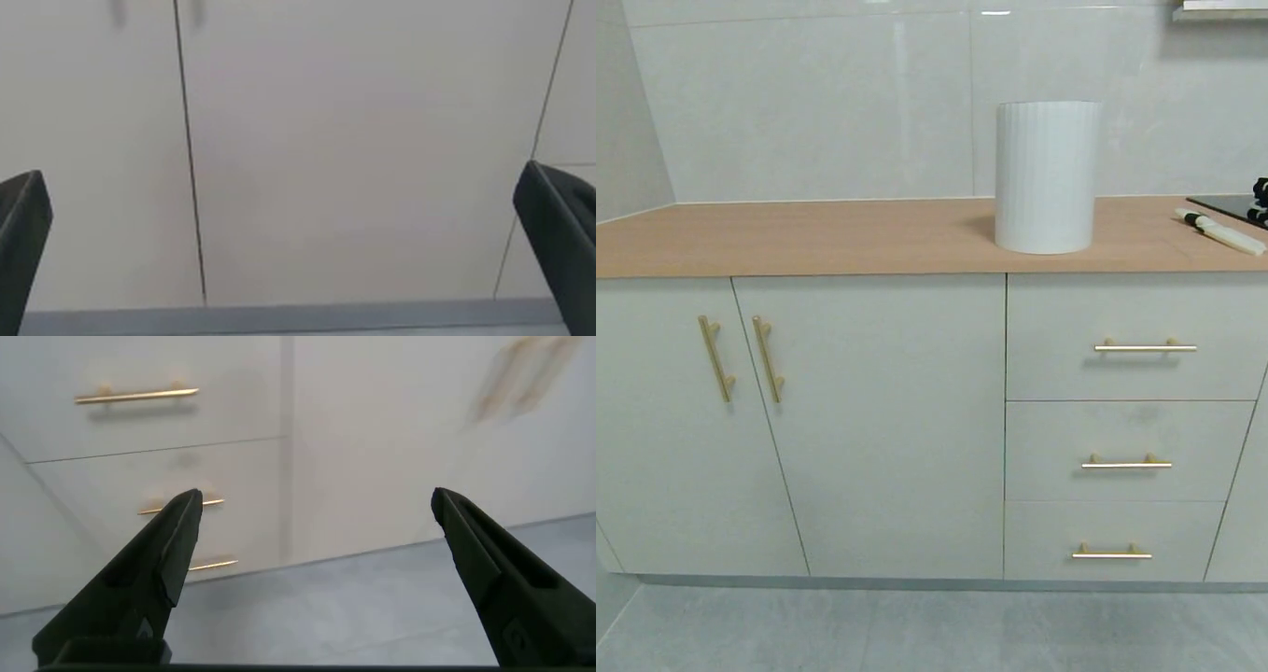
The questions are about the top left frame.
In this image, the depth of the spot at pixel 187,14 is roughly 64.3 centimetres.
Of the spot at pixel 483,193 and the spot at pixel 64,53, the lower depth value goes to the spot at pixel 64,53.
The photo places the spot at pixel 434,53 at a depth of 69.9 centimetres.
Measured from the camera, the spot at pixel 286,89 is 70.2 centimetres away.
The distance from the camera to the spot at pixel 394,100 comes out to 72.6 centimetres.
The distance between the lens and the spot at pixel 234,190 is 77.0 centimetres.
